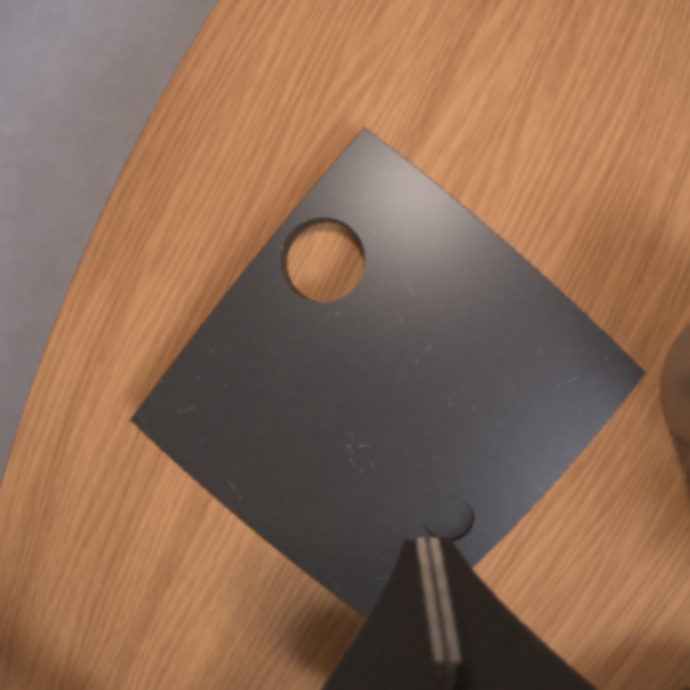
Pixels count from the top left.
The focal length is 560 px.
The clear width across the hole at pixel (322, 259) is 0.040 metres.
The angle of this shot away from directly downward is 7 degrees.
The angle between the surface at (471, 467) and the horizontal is 0 degrees.
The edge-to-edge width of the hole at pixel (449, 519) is 0.025 metres.
